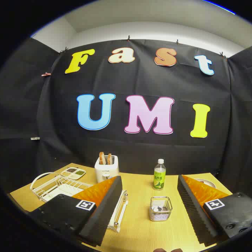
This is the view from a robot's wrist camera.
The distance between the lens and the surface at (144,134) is 78 cm.
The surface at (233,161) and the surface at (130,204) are 91 cm apart.
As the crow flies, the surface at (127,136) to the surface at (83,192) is 70 cm.
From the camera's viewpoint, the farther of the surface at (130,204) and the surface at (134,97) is the surface at (134,97).
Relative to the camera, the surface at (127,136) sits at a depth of 79 cm.
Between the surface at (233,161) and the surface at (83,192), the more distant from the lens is the surface at (233,161).
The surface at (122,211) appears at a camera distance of 34 cm.
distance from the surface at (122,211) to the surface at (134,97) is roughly 77 cm
